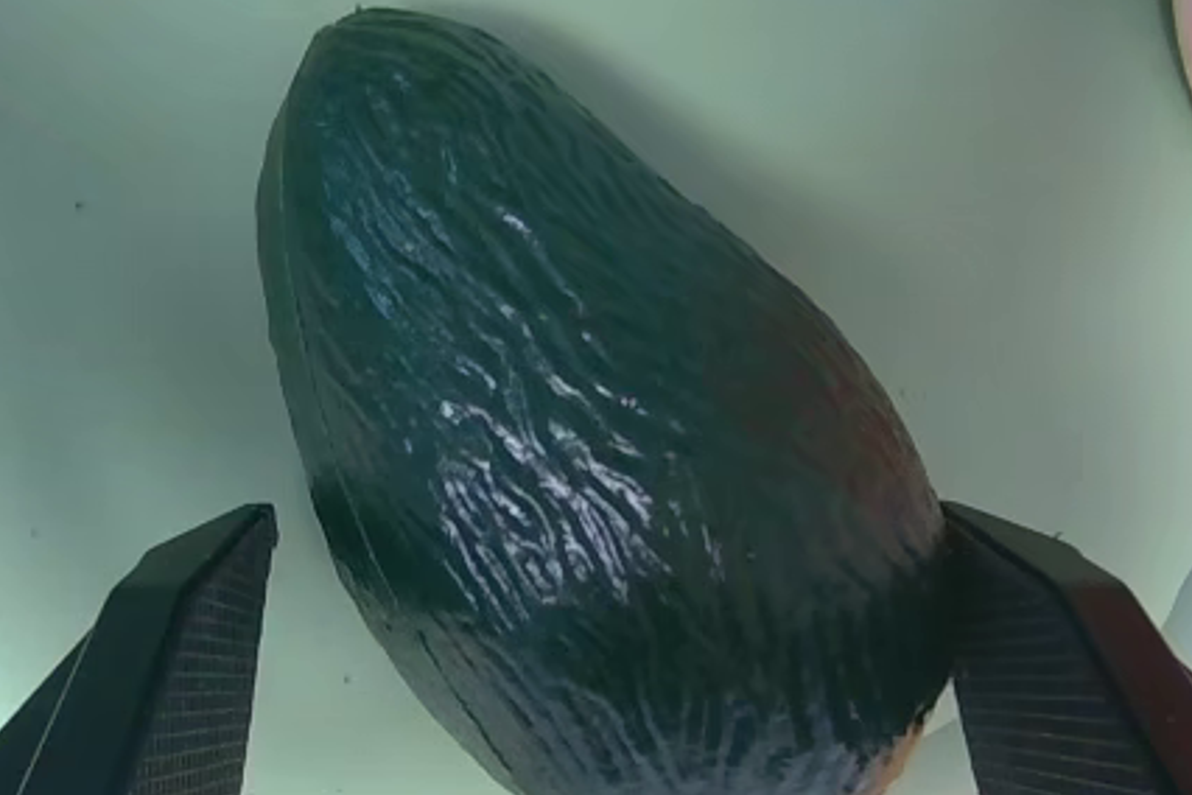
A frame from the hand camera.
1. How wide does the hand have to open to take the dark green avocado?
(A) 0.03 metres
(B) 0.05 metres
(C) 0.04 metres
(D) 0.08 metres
B
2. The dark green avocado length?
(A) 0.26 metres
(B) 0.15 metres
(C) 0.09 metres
C
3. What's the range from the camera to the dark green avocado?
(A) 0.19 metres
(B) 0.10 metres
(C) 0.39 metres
B
